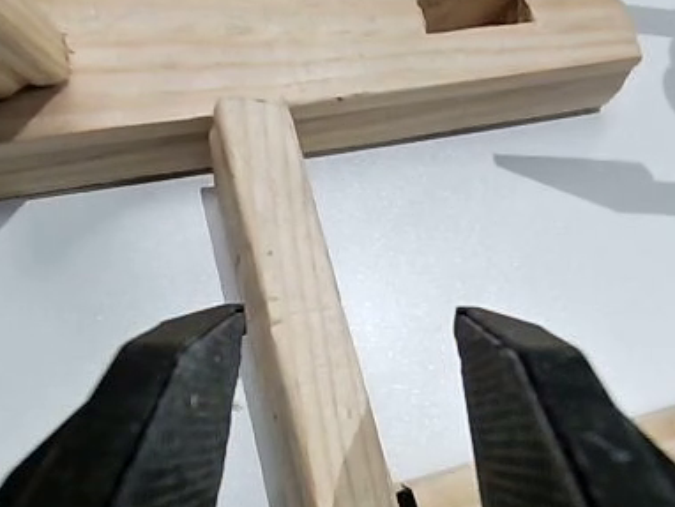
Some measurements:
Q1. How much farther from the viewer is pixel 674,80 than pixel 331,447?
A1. 3.7 inches.

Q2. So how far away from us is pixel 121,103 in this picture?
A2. 5.7 inches.

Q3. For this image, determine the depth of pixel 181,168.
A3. 6.4 inches.

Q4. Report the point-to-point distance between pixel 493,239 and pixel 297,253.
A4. 2.9 inches.

